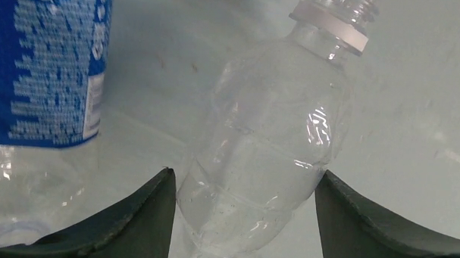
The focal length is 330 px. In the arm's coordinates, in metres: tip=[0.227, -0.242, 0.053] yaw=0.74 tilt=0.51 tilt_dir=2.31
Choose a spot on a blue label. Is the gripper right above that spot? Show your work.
Blue label: pixel (20, 18)
Spot straight below the gripper: (249, 137)
Gap right in the image ≈ -0.082 m
Gap up in the image ≈ 0.068 m
Image right, in the arm's axes = (cos(yaw), sin(yaw)) = (cos(0.74), sin(0.74)) = (0.738, 0.674)
Image up, in the arm's axes = (-sin(yaw), cos(yaw)) = (-0.674, 0.738)
Move = gap right * image right + gap up * image up = -0.082 * (0.738, 0.674) + 0.068 * (-0.674, 0.738) = (-0.106, -0.005) m
New position = tip + move = (0.227, -0.242) + (-0.106, -0.005) = (0.121, -0.247) m
Length of the move = sqrt((-0.106)^2 + (-0.005)^2) = 0.106 m
Lined up (within 0.02 m)? 0.106 >= 0.02, so no
